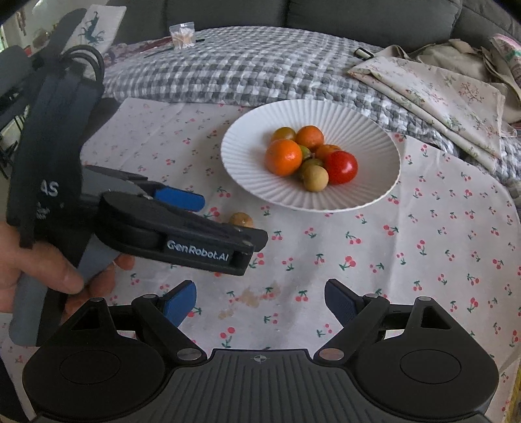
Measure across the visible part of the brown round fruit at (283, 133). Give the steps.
Real size ≈ 2.9 cm
Opposite edges: (272, 134), (295, 133)
Size in pixels = √((295 − 272)² + (134 − 133)²) = 23 px
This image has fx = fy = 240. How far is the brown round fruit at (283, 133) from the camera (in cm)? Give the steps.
Depth = focal length × real size ÷ size in pixels = 240 × 2.9 ÷ 23 = 30.3 cm
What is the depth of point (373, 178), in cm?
24.7
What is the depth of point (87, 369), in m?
0.042
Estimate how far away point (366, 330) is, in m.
0.066
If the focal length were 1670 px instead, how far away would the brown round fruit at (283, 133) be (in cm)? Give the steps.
Depth = focal length × real size ÷ size in pixels = 1670 × 2.9 ÷ 23 = 210.6 cm
